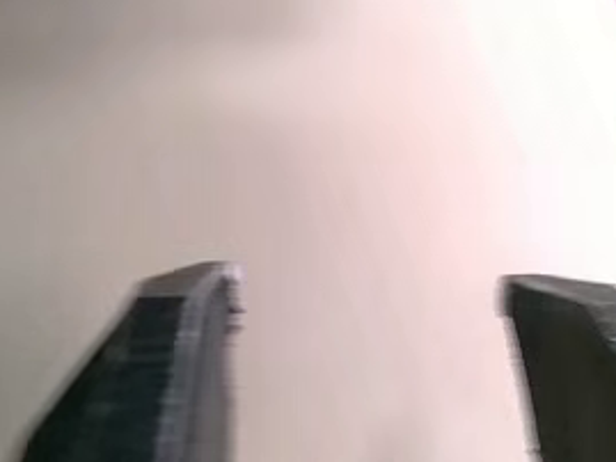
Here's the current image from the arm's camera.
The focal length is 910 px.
Pixel (x=193, y=277) lies at roughly 3.9 inches from the camera.
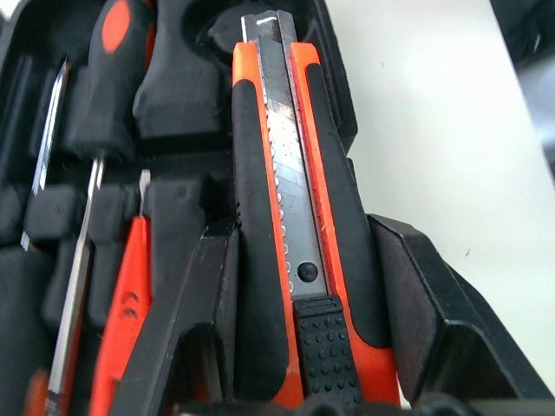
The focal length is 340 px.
Pixel (x=440, y=276) lies at roughly 2.6 inches from the camera.
